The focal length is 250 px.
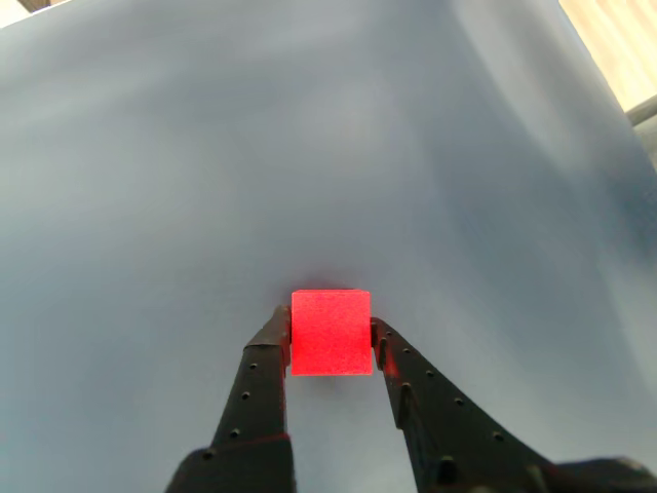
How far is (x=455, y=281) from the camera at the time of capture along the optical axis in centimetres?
16.3

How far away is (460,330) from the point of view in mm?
159

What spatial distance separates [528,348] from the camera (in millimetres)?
158

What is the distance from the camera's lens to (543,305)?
6.37 inches

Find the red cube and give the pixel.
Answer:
(331,333)

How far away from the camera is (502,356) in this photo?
0.157 meters

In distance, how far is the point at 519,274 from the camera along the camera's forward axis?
0.539 ft

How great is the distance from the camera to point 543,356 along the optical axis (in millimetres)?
158

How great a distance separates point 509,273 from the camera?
0.164 m
